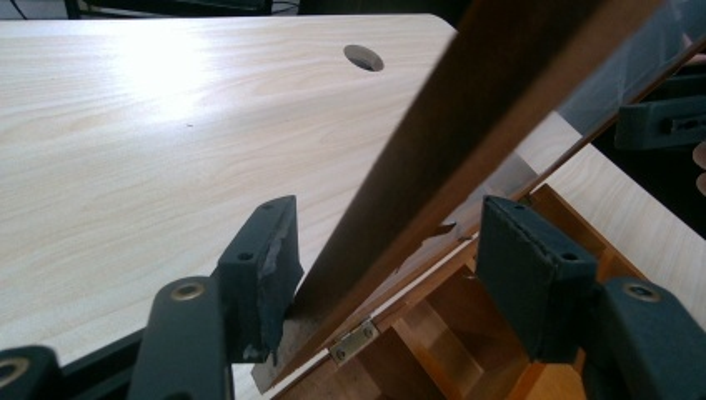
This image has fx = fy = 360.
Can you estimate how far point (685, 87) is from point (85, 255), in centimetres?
35.2 centimetres
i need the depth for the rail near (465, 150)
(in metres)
0.039 metres
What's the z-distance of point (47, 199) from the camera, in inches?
7.6 inches
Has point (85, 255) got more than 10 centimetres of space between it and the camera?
yes
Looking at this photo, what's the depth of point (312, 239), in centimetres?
23.8 centimetres
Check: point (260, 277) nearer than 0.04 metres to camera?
no
